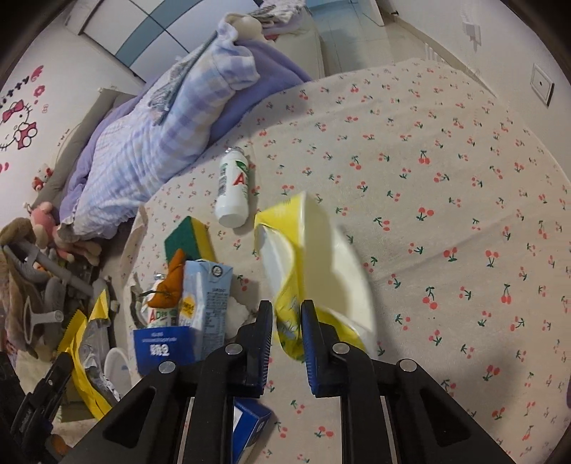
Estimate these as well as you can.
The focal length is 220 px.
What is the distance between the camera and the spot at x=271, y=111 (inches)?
11.5 inches
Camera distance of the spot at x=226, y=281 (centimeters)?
19.4 centimeters
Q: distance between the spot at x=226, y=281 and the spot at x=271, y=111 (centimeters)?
26.5 centimeters
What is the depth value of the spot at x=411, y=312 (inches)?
6.0 inches
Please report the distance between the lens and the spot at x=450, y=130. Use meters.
0.174 meters
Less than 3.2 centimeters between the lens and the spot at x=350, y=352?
no
